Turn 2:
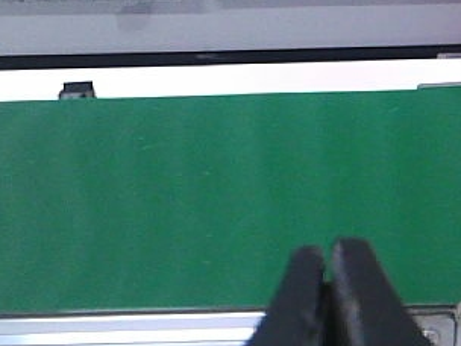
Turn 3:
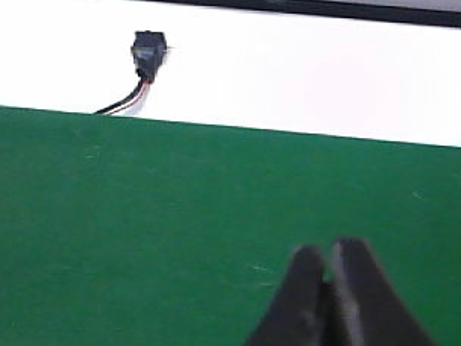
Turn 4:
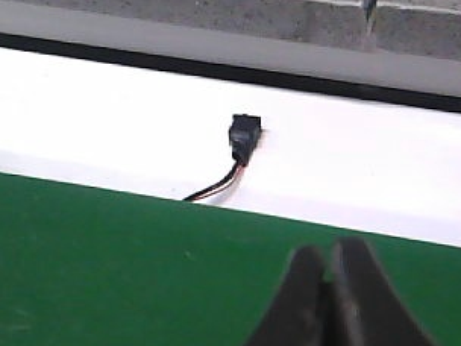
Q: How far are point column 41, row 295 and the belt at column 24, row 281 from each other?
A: 13 millimetres
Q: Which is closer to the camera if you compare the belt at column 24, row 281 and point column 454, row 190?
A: The belt at column 24, row 281
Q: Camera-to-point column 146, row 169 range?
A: 539 millimetres
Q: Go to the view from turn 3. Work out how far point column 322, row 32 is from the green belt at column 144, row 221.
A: 239 millimetres
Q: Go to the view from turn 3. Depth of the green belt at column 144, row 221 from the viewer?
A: 361 millimetres
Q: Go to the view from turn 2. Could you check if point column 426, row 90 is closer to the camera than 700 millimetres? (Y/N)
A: Y
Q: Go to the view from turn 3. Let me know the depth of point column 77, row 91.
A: 517 millimetres
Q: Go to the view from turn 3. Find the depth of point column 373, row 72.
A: 505 millimetres
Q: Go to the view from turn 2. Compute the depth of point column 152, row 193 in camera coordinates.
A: 321 millimetres
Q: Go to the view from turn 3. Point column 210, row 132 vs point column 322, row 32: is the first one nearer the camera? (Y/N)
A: Y
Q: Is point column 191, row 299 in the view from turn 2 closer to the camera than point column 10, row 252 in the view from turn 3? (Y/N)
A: Y
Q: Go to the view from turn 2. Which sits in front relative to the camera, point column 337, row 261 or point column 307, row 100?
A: Point column 337, row 261
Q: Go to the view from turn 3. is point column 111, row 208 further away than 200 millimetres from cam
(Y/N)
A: Y
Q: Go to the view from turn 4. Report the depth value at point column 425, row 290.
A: 358 millimetres
